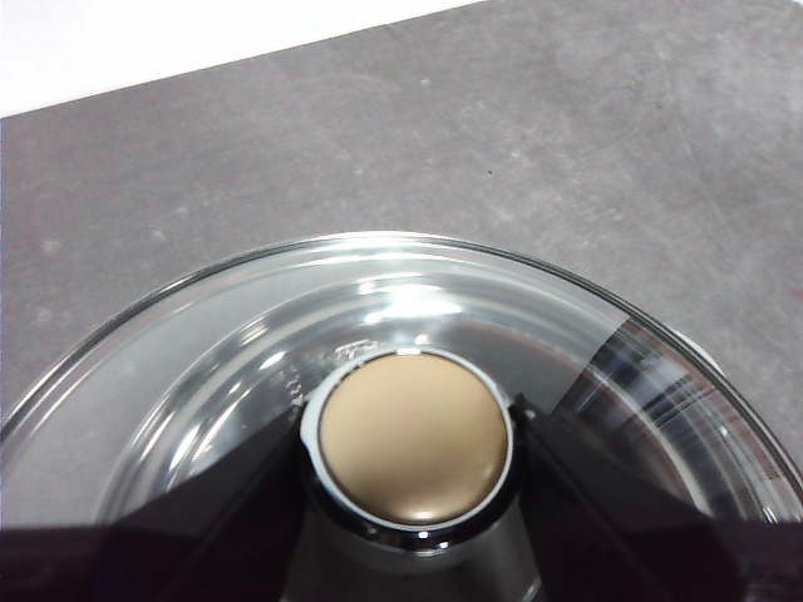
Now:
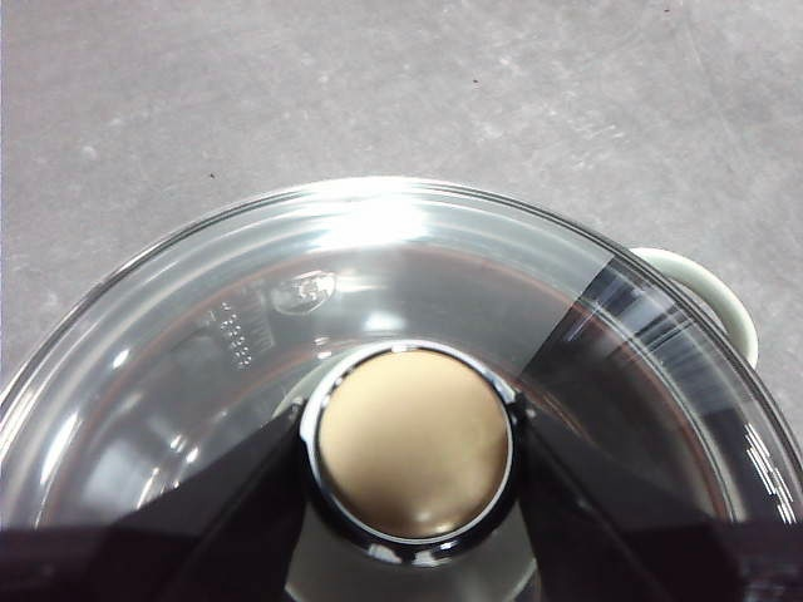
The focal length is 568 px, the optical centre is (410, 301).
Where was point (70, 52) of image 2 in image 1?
[142, 150]
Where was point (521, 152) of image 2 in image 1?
[532, 233]
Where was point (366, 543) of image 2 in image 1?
moved
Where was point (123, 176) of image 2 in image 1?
[188, 256]
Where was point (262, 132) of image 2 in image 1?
[306, 217]
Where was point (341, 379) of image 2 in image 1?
moved
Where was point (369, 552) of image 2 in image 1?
moved
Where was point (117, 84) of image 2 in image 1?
[182, 178]
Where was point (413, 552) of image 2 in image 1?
moved
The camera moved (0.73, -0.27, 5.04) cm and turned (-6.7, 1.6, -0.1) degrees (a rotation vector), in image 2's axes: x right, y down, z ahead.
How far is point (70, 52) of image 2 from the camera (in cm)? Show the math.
In image 1: (142, 150)
Lens distortion: small
Corrected for the turn = (142, 150) rotated by (6.7, -1.6, 0.1) degrees = (112, 73)
Parallax in x = 112 - 70 = 42 px
Pixels from centre = 112 - 410 = -298 px
Depth = (focal length * move right - pixels from centre * move ahead) / parallax = (568 * 0.73 - (-298) * 5.04) / 42 = (414.64 - (-1501.92)) / 42 = 1916.56 / 42 = 45.6 cm
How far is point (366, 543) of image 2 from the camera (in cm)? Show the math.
In image 1: it moved, so can't triangulate
Depth by eye ≈ 9.9 cm
